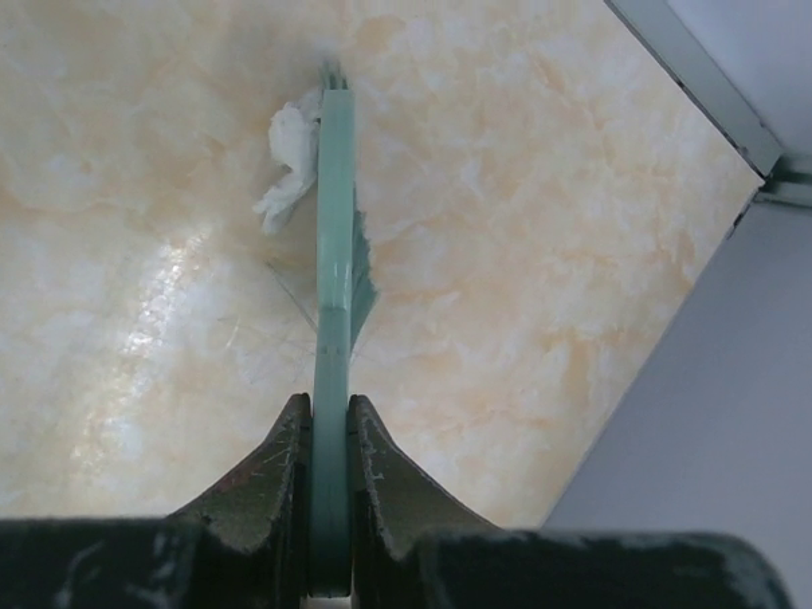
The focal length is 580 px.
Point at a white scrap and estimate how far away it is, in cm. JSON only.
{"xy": [295, 120], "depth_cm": 24.3}
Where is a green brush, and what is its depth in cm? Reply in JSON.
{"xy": [326, 549], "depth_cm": 10.7}
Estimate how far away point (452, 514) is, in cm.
7.9
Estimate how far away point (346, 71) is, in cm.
24.8
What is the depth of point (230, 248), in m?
0.256
